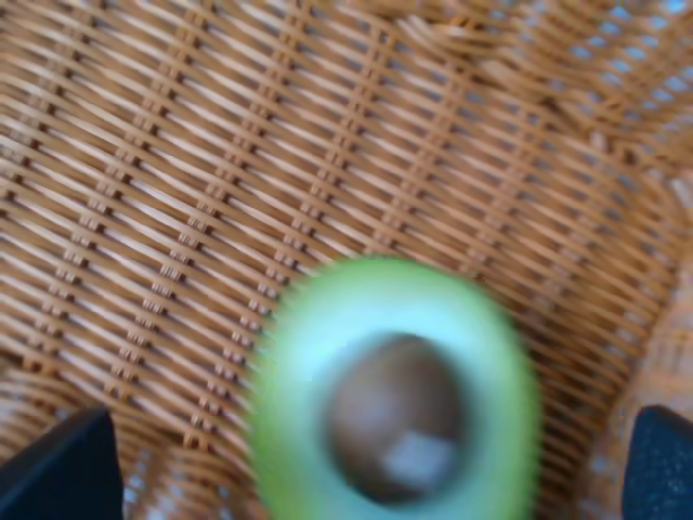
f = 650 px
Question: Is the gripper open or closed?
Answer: The gripper is open, with its two dark fingers far apart.

Question: From the camera, how far is the spot at column 682, row 254? Use a full sentence.
Answer: The range from the camera to the spot at column 682, row 254 is 21.1 centimeters.

Question: I'm checking: the basket weave near column 217, row 163 further than 10 centimeters from the camera? Answer yes or no.
Answer: yes

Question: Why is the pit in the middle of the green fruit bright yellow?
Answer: The pit isn't yellow; it is brown.

Question: Now find how far the spot at column 413, row 274 is from the spot at column 131, row 469. Use a full sentence.
Answer: The straight-line distance between the spot at column 131, row 469 and the spot at column 413, row 274 is 10.6 centimeters.

Question: Check whether the spot at column 207, row 486 lies at a greater depth than the avocado near column 395, row 395. Answer yes or no.
Answer: yes

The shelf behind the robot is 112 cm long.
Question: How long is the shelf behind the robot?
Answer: 112 cm

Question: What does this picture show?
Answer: A halved avocado, or a lifelike model of one, with a brown pit sits on a woven brown wicker surface, with dark gripper fingers at the lower left and right edges.

